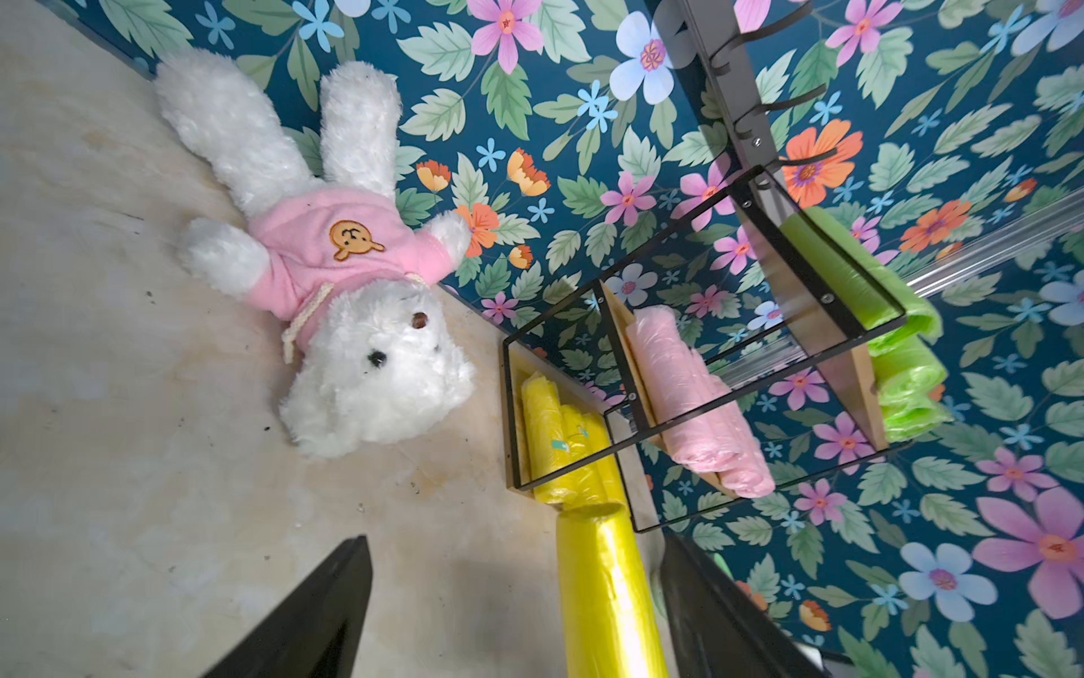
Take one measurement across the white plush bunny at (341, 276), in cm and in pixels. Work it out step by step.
Real size ≈ 31.1 cm
Edges: (229, 59), (422, 431)
Size in pixels = √((422 − 229)² + (431 − 59)²) = 419 px
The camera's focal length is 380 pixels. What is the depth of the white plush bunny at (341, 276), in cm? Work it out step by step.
Distance from the camera = focal length × real size / size in pixels = 380 × 31.1 / 419 = 28.2 cm
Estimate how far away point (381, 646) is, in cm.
25.7
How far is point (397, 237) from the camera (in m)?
0.32
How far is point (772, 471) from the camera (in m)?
0.71
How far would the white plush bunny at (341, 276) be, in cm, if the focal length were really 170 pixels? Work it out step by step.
Distance from the camera = focal length × real size / size in pixels = 170 × 31.1 / 419 = 12.6 cm
